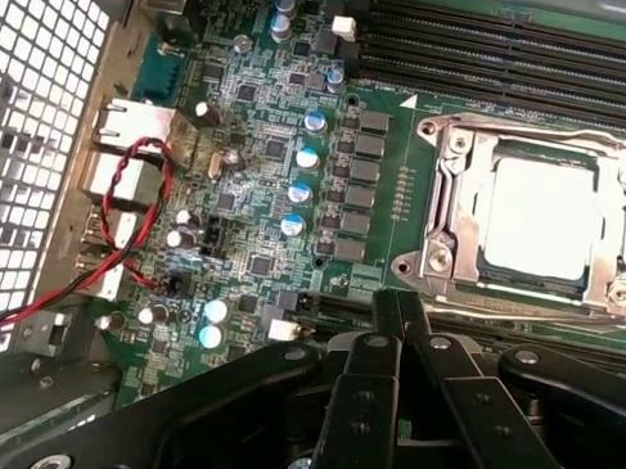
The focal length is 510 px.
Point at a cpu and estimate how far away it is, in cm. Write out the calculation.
Position in the image: (539, 220)
Endpoints: (487, 210), (599, 228)
Span in the image = sqrt((599 - 487)^2 + (228 - 210)^2) = 113 px
True span ≈ 4.4 cm
Depth = focal length * true span / span in the image = 510 * 4.4 / 113 = 19.9 cm
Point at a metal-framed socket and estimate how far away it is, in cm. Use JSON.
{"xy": [442, 225], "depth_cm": 19.3}
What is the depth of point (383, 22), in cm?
20.9
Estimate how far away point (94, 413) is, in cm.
16.8
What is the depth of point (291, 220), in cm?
18.8
